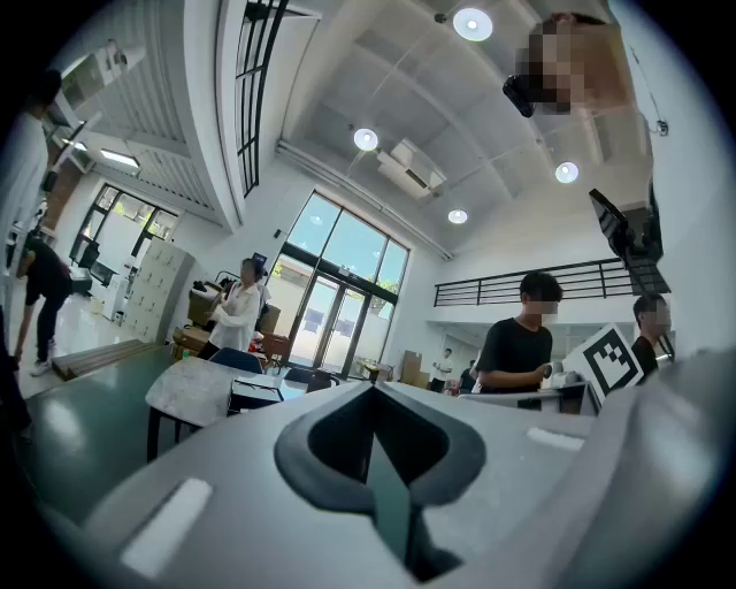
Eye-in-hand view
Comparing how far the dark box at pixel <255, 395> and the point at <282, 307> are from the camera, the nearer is the dark box at pixel <255, 395>.
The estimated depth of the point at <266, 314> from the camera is 312 cm.
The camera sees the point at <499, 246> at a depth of 389 cm.
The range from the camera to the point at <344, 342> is 417 cm.
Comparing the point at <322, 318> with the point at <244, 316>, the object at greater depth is the point at <322, 318>.
